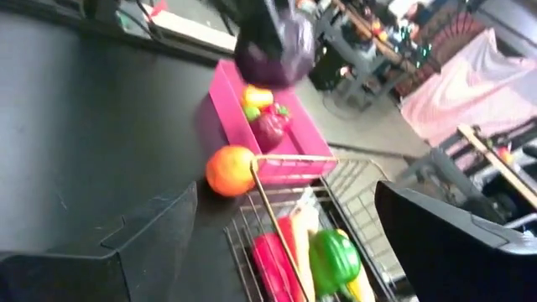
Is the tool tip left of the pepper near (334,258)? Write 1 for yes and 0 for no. 1
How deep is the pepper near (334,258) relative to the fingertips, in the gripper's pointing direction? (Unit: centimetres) Roughly 18.2 cm.
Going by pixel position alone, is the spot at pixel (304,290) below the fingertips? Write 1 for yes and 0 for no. 1.
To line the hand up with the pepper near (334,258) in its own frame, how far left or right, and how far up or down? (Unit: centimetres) Right 7.5 cm; down 19.8 cm.
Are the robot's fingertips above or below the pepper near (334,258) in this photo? Above.
